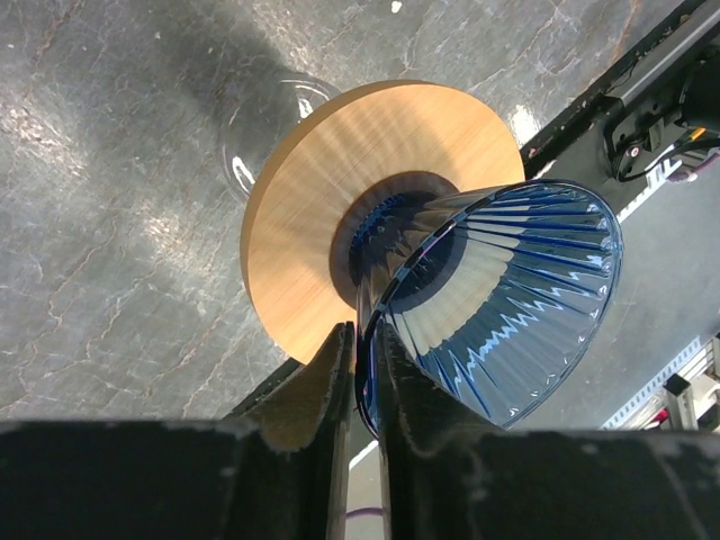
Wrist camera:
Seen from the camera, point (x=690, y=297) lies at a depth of sixty-three centimetres.
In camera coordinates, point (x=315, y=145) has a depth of fifteen centimetres.
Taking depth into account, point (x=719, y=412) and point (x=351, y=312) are ninety-six centimetres apart.
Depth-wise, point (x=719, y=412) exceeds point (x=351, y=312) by sixty-seven centimetres.
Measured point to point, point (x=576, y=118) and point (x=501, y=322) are twenty-nine centimetres apart.
